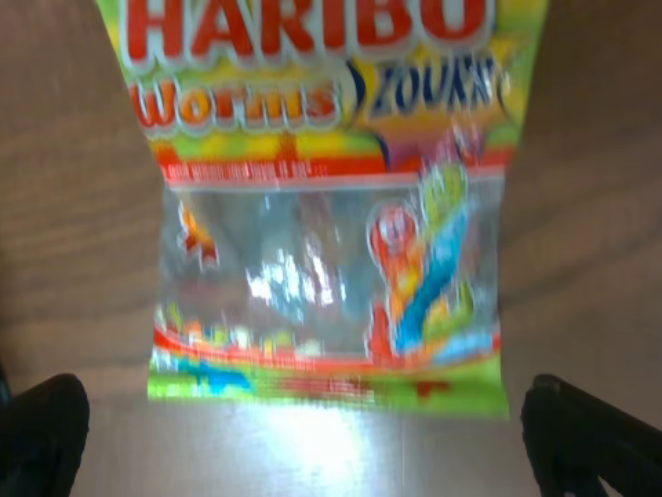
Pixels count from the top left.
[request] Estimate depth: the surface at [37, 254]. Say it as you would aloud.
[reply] Nineteen centimetres
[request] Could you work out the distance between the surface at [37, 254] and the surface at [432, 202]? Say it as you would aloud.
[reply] Sixteen centimetres
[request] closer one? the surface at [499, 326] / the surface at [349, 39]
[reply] The surface at [349, 39]
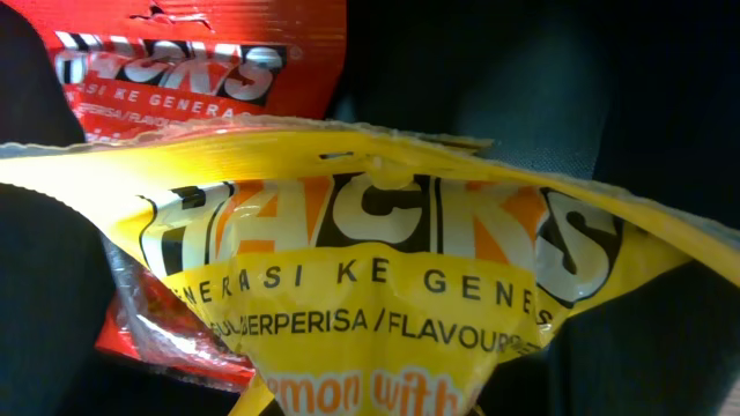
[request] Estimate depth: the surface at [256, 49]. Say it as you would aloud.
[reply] Eleven centimetres
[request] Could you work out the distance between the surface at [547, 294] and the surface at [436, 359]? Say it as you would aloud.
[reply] Three centimetres
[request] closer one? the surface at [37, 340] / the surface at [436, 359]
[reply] The surface at [436, 359]
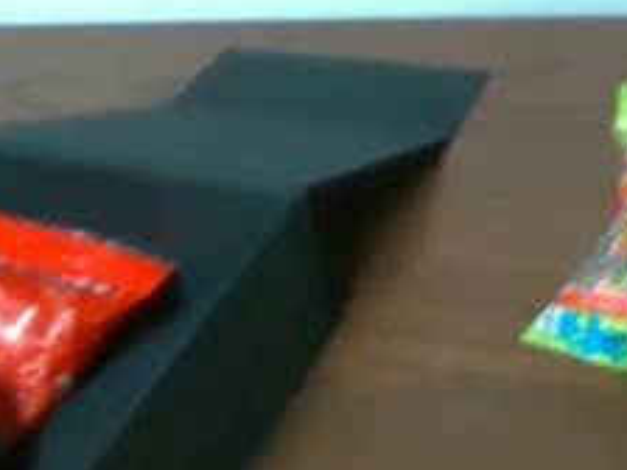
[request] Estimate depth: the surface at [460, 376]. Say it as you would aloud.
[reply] Thirty-nine centimetres
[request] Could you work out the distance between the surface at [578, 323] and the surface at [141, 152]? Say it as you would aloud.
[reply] Twenty-one centimetres
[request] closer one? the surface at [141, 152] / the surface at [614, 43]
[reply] The surface at [141, 152]
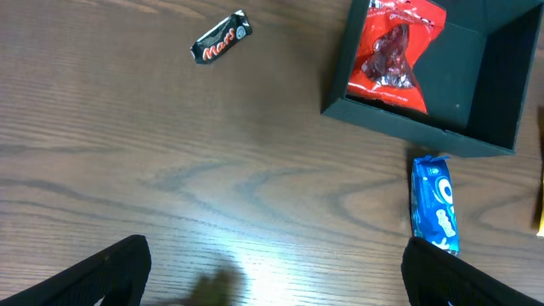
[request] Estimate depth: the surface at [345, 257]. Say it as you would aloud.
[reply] Thirty-five centimetres
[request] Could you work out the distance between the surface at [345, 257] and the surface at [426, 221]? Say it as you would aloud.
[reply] Eleven centimetres
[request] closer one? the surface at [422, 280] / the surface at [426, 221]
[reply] The surface at [422, 280]
